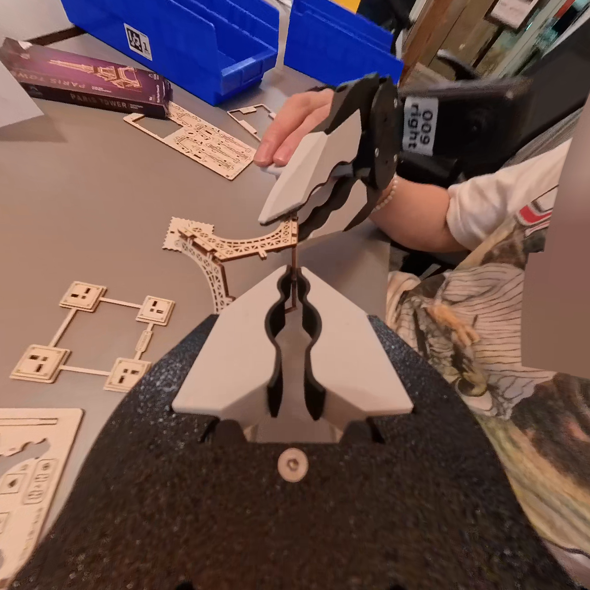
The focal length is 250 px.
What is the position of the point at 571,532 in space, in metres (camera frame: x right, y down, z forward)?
(0.192, 0.165, 0.172)

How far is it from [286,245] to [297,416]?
165 millimetres

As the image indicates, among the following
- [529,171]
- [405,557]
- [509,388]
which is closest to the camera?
[405,557]

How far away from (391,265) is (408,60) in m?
3.60

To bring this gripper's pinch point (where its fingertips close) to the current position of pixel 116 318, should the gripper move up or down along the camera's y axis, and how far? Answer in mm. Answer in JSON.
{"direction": "down", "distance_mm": 35}

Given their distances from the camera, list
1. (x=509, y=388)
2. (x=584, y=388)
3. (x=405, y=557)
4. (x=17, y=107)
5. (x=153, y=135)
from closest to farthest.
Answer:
(x=405, y=557) < (x=584, y=388) < (x=509, y=388) < (x=17, y=107) < (x=153, y=135)

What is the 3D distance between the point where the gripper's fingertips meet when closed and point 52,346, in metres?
0.20

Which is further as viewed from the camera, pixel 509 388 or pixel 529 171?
pixel 529 171

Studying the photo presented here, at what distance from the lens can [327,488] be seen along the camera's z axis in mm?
47

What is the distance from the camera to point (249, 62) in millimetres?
418

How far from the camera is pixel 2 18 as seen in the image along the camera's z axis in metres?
0.36

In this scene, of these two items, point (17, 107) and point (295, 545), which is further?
point (17, 107)

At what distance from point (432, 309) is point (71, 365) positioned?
14.11 inches

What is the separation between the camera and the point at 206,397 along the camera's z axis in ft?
0.22

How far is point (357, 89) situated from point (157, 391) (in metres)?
0.19

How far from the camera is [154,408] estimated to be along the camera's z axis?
64 mm

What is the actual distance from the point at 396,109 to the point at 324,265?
0.570 ft

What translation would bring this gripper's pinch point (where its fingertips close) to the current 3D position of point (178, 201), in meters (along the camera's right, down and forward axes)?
(-0.141, -0.099, 0.147)

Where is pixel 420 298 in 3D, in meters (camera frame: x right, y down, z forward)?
(0.176, 0.005, 0.347)

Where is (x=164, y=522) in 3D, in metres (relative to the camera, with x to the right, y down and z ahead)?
(-0.022, 0.039, 0.043)

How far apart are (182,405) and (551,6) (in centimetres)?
577.5

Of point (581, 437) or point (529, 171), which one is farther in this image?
point (529, 171)

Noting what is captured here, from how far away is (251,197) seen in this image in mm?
343

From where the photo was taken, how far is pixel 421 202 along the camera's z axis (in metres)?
0.36

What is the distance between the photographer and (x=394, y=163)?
21.7 cm

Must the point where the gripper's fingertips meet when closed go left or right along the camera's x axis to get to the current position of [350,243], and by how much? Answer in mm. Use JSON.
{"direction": "right", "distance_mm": 80}

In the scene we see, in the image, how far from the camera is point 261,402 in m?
0.07
